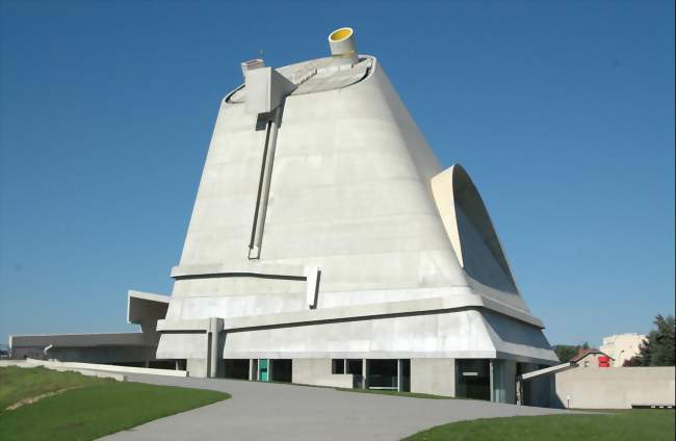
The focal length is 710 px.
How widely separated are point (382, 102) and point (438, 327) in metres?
14.4

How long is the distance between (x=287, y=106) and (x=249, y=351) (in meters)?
15.1

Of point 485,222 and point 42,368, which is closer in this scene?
point 42,368

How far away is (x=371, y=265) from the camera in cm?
3634

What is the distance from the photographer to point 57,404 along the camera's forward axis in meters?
22.9

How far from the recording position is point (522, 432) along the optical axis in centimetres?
1498

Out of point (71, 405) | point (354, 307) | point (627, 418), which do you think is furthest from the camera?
point (354, 307)

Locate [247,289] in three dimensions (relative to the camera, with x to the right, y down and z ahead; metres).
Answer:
(-4.95, 3.76, 38.75)

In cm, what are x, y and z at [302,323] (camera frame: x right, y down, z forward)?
(-183, 526, 3625)

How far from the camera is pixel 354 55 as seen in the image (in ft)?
154

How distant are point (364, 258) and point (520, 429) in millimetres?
21585

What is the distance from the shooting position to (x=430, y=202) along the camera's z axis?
37469 mm

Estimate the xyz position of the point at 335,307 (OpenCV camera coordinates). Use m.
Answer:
(-0.13, 4.35, 35.69)

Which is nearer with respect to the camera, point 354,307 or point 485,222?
point 354,307

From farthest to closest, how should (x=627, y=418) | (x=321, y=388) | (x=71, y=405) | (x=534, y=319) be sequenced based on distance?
(x=534, y=319) > (x=321, y=388) > (x=71, y=405) > (x=627, y=418)

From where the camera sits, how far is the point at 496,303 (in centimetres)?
3509

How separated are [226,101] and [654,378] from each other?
103 ft

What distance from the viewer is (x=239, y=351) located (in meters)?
37.4

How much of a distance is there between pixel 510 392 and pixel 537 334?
9664 mm

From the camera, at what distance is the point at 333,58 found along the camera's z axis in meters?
47.6

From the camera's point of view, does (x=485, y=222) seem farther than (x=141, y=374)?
Yes

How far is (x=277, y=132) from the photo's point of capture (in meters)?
42.6

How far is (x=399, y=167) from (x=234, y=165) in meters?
10.7
